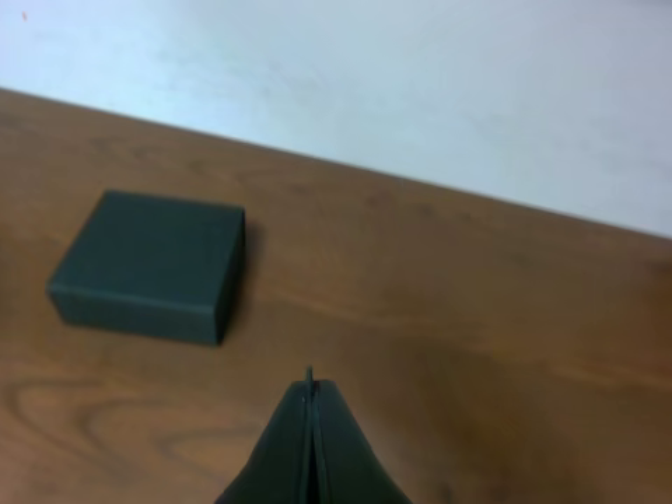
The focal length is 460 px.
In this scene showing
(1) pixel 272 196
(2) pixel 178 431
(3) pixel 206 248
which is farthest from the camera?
(1) pixel 272 196

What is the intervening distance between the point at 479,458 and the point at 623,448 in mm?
180

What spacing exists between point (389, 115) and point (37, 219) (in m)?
0.59

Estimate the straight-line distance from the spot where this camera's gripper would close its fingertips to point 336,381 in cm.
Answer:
48.5

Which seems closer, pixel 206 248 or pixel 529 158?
pixel 206 248

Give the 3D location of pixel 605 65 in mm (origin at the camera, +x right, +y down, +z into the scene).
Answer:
(379, -264, 658)

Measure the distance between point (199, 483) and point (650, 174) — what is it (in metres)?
0.80

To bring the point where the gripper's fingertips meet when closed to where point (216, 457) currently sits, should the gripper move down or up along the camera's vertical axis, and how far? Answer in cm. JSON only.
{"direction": "down", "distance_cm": 18.7}

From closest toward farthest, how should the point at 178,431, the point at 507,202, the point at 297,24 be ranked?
1. the point at 178,431
2. the point at 297,24
3. the point at 507,202

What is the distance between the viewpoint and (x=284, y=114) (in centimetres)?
81.7

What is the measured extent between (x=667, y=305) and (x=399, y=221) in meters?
0.43

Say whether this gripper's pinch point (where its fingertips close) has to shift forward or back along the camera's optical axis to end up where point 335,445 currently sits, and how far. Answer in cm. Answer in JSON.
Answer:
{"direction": "back", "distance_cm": 2.7}

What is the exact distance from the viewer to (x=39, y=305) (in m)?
0.58

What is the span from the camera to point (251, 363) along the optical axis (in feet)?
1.85

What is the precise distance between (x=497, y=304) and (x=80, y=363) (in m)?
0.57

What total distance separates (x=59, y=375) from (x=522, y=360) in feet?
1.92

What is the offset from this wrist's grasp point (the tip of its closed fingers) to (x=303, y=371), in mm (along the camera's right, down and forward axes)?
(-36, 115, 472)

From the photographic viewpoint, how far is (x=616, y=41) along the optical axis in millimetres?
635

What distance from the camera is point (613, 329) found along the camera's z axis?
26.63 inches

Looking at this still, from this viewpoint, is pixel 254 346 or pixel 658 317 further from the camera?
pixel 658 317

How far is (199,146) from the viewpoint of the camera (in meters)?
0.85

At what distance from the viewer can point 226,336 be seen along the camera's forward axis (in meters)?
0.58

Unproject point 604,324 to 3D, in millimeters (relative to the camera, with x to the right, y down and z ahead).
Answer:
(390, 105, 683)

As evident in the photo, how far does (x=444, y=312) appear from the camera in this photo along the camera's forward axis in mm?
658

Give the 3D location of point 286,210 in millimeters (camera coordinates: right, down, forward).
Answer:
(-85, -69, 763)

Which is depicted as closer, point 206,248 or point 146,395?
point 146,395

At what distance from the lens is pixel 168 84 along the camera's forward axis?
821mm
